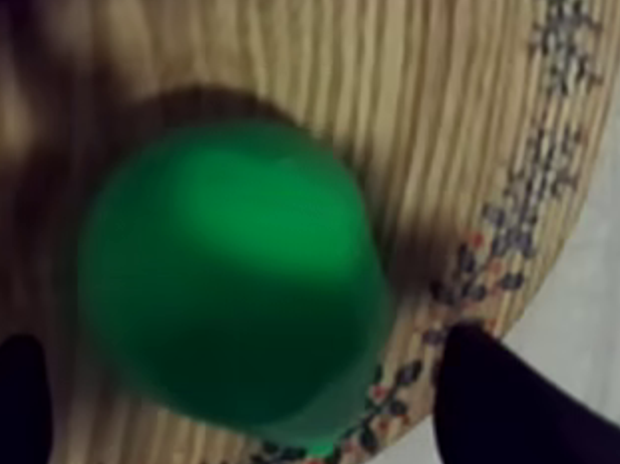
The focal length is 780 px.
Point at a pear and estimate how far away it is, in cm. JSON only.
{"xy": [230, 271], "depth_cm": 14.3}
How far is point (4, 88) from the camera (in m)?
0.192
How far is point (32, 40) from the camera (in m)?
0.190
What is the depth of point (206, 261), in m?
0.143
